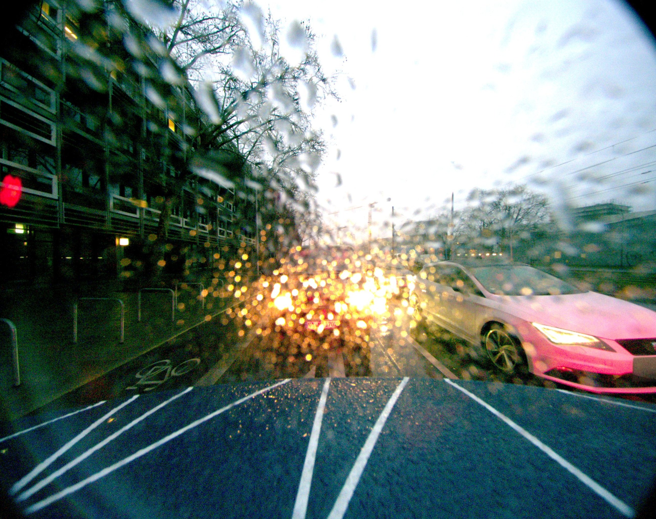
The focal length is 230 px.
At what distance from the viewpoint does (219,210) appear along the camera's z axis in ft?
94.2

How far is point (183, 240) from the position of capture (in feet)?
69.6

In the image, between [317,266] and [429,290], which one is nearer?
[429,290]

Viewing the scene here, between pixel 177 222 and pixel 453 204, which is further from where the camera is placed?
pixel 177 222

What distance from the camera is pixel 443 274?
189 inches

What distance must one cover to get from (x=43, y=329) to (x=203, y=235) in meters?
20.8

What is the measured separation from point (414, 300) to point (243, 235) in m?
36.4

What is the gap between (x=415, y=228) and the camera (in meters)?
79.0

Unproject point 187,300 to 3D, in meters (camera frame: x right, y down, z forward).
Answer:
(-5.97, 1.61, 9.67)

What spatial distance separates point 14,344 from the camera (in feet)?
15.2

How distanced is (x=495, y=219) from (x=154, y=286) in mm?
64491

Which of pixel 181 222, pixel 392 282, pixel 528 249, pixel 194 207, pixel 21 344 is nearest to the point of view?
pixel 21 344

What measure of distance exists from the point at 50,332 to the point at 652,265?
53.0 m

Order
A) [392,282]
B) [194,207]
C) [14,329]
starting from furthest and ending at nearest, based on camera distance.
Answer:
[194,207]
[392,282]
[14,329]

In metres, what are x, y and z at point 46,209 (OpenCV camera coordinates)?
(-13.52, -2.52, 11.01)

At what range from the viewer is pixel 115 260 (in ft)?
51.7

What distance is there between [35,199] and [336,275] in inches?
615

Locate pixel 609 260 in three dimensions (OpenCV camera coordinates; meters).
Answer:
(40.93, -0.16, 33.68)

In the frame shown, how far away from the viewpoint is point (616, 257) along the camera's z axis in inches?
1290

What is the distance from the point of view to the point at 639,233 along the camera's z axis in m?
30.2

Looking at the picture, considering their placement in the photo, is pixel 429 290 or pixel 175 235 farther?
pixel 175 235

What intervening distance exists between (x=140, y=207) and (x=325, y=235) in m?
48.9

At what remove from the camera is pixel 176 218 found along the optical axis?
20.1 metres
